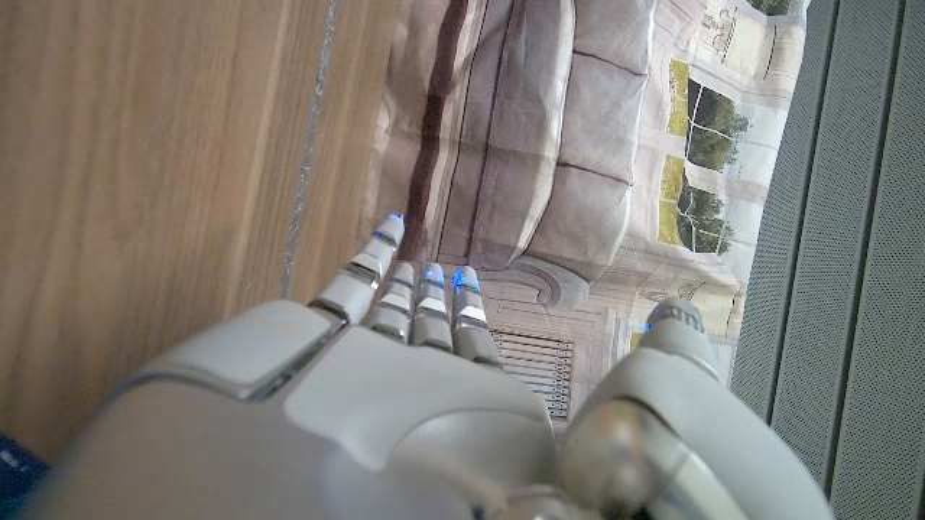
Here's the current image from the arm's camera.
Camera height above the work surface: 12 cm
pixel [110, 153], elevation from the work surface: 0 cm
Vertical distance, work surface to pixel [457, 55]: 11 cm
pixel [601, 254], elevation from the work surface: 42 cm
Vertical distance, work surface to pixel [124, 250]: 0 cm
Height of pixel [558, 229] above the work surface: 33 cm
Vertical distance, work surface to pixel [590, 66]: 34 cm
